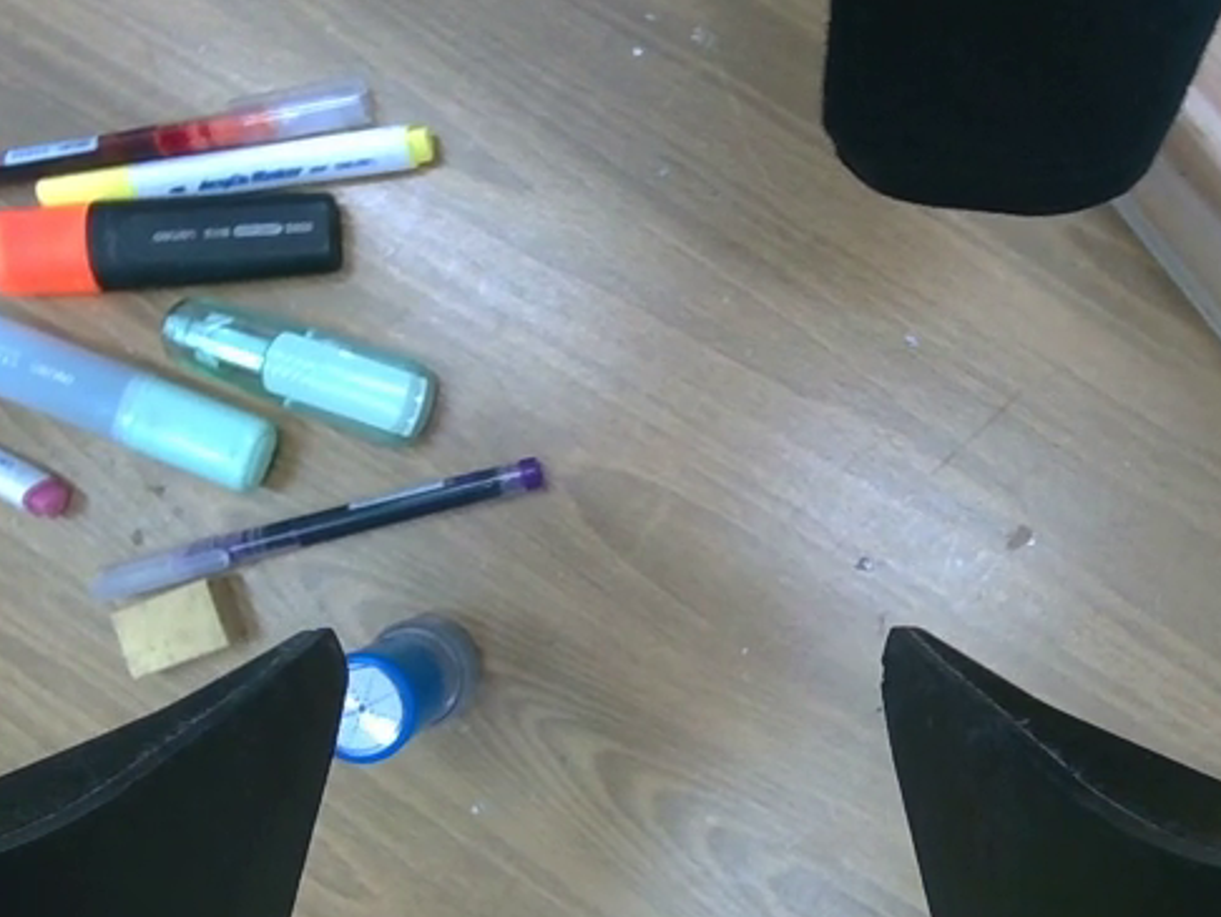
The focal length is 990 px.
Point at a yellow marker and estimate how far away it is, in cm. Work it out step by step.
Location: (375, 151)
Endpoints: (38, 200), (436, 143)
Apparent span = √((436 - 38)² + (200 - 143)²) = 402 px
Real span ≈ 12.5 cm
Depth = focal length × real span / apparent span = 990 × 12.5 / 402 = 30.8 cm
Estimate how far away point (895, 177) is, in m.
0.20
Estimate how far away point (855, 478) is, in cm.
29.7
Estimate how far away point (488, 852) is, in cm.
30.5
